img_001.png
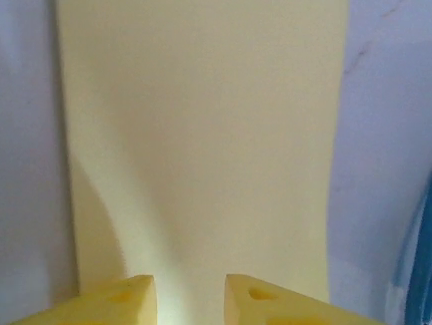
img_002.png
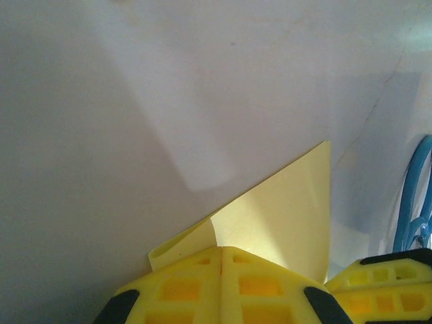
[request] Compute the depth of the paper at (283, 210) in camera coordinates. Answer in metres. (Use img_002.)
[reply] Approximately 0.113 metres.
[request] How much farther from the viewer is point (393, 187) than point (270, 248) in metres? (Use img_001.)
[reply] Point (393, 187) sits 0.057 metres further back.
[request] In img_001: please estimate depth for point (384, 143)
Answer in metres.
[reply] It's roughly 0.174 metres from the lens.
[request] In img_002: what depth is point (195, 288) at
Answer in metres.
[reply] Depth: 0.070 metres.
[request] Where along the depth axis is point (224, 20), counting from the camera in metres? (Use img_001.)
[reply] 0.096 metres.
